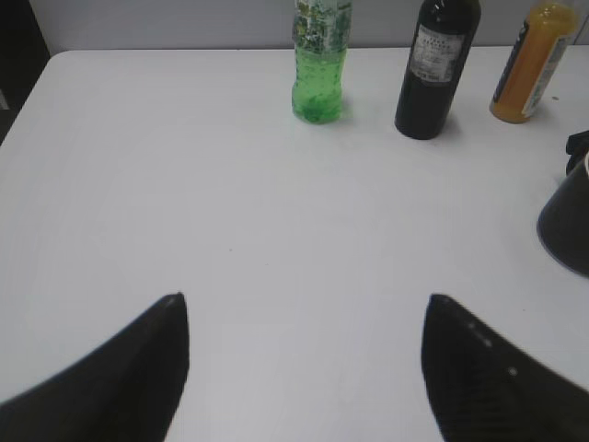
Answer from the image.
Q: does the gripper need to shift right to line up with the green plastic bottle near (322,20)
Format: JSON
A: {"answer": true}
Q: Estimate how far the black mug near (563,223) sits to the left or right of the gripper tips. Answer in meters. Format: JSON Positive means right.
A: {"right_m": 0.215}
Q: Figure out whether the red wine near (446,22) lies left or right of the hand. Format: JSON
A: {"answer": "right"}
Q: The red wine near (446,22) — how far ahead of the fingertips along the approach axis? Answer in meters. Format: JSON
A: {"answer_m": 0.343}
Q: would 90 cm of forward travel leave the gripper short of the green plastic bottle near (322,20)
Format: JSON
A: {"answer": false}
